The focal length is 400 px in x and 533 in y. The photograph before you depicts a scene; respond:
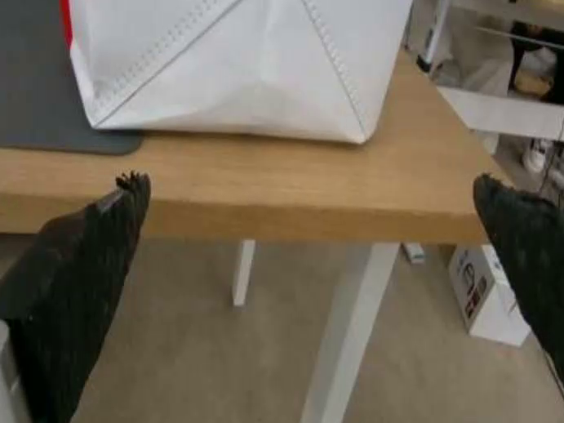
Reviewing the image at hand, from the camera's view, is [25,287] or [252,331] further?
[252,331]

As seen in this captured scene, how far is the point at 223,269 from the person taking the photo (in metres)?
1.358

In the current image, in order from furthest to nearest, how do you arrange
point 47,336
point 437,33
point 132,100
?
1. point 437,33
2. point 132,100
3. point 47,336

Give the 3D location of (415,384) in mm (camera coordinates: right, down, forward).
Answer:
(400, 389, 1215)

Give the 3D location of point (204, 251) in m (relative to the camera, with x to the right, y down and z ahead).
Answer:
(-0.268, 0.103, 1.375)

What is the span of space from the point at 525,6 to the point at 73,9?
114.6 centimetres

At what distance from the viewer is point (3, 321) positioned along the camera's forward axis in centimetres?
7.2

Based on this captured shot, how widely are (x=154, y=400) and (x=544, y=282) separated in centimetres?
110.8

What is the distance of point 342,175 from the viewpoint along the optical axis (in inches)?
12.16

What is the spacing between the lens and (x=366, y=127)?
0.321m

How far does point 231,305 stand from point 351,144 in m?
1.008

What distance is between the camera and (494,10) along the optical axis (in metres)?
1.127

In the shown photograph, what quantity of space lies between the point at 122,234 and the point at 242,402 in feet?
3.560

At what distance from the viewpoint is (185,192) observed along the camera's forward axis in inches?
10.27

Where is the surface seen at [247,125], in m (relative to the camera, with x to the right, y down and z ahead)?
(-0.025, -0.048, 0.291)

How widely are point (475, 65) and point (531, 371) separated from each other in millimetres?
863

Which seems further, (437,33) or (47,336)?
(437,33)

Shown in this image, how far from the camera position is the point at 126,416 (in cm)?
102.5

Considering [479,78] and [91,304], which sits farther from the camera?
[479,78]

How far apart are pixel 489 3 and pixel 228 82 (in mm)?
1162

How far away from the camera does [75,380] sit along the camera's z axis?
0.086 m

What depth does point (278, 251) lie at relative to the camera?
1.450 metres

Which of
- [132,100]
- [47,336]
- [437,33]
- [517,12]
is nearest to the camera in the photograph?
[47,336]
